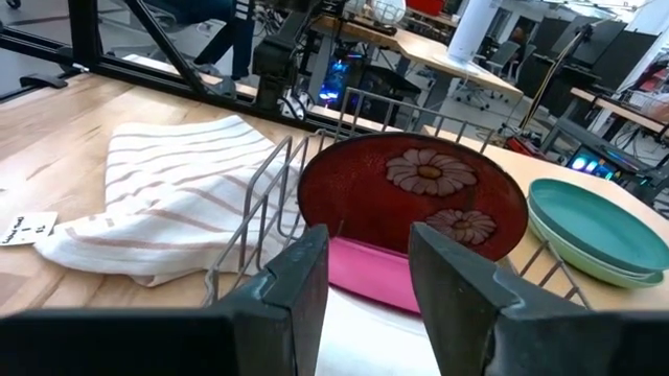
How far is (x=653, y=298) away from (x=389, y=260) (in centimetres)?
60.4

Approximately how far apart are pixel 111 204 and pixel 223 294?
0.580 feet

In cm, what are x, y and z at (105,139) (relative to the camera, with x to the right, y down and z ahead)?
(-34.4, -7.4, 51.0)

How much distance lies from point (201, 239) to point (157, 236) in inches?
1.63

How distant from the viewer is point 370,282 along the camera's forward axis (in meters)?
0.237

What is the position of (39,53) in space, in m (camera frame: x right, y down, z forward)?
(-0.581, -0.267, 0.667)

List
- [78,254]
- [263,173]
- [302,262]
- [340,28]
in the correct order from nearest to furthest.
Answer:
1. [302,262]
2. [78,254]
3. [263,173]
4. [340,28]

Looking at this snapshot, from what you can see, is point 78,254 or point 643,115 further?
point 643,115

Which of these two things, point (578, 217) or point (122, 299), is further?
point (578, 217)

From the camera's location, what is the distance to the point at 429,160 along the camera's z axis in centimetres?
29.0

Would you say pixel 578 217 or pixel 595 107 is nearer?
pixel 578 217

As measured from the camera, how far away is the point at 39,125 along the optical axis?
49.3 cm

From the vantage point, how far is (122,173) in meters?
0.431

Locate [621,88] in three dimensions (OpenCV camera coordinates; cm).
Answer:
(277.6, -95.2, 319.8)

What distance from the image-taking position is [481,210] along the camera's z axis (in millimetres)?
309

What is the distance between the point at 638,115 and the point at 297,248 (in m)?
3.620

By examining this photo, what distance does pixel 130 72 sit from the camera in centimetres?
69.4

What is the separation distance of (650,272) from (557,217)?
0.164m

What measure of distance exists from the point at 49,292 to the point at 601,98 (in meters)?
3.913

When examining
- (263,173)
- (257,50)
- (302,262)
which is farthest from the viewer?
(257,50)

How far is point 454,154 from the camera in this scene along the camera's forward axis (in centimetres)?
27.6

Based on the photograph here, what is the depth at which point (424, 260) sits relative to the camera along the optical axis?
9.1 centimetres

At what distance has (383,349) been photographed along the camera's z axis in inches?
7.40
